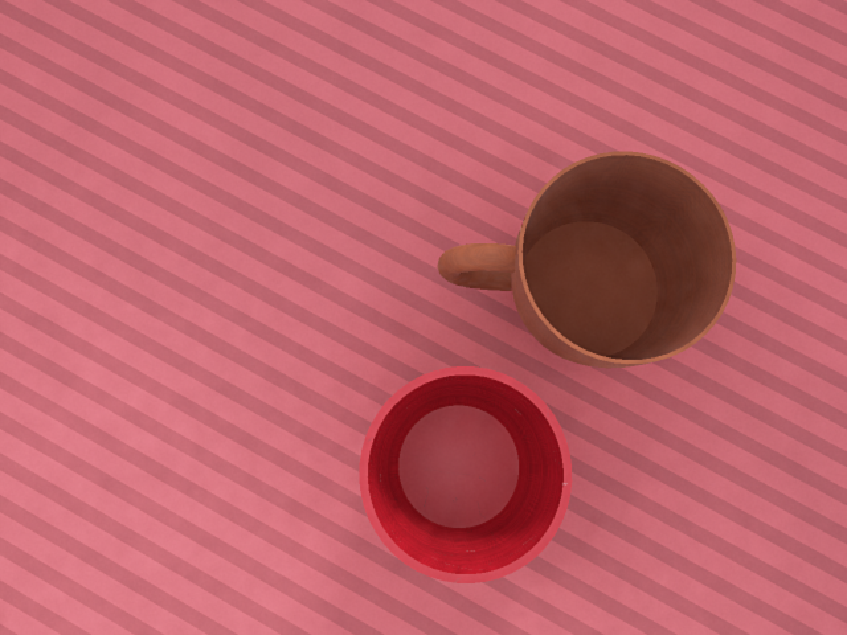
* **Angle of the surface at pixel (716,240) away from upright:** 1 deg
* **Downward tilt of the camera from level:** 82 deg
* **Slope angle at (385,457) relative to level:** 73 deg
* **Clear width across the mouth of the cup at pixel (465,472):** 6.7cm
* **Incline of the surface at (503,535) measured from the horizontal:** 75 deg
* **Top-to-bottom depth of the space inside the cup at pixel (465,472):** 4.8cm
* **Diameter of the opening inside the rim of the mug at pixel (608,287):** 7.3cm
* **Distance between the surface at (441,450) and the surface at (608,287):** 9.9cm
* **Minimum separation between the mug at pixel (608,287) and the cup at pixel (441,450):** 1.9cm
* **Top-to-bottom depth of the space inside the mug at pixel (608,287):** 6.3cm
